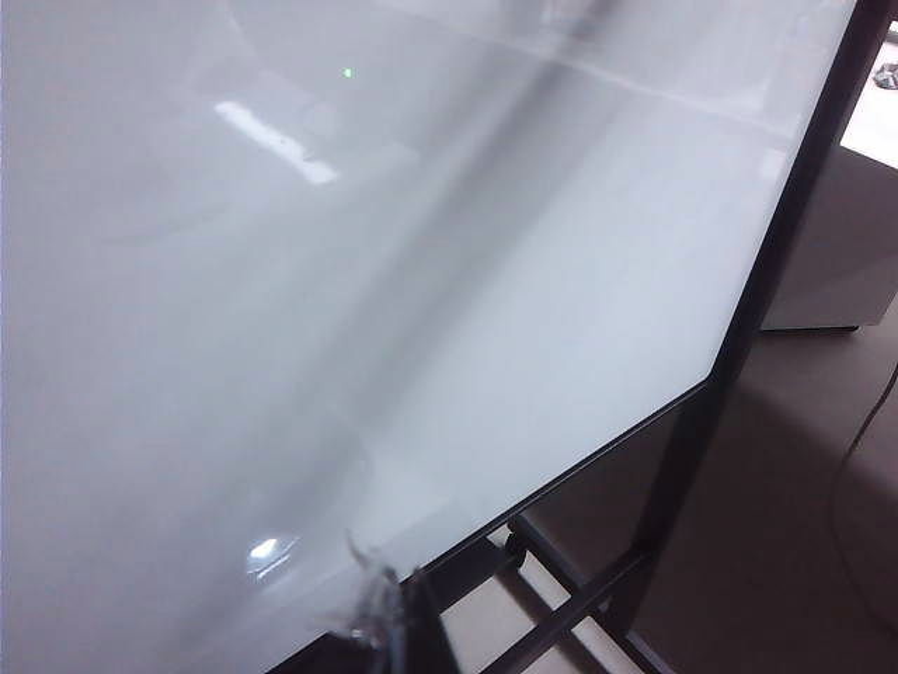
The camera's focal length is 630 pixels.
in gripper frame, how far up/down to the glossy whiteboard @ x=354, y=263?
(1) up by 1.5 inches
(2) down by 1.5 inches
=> (2) down by 1.5 inches
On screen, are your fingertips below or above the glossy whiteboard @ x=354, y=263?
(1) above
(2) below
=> (2) below
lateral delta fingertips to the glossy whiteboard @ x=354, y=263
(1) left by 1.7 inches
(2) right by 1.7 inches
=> (1) left by 1.7 inches
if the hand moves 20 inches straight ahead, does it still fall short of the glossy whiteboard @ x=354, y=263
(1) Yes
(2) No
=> (2) No
